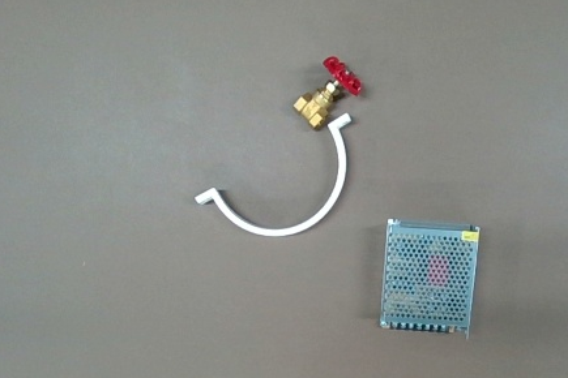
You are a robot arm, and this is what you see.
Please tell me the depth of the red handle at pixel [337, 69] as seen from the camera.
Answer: 21.1 inches
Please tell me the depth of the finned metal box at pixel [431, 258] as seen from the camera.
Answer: 22.2 inches
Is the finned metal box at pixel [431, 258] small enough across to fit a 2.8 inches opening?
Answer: no
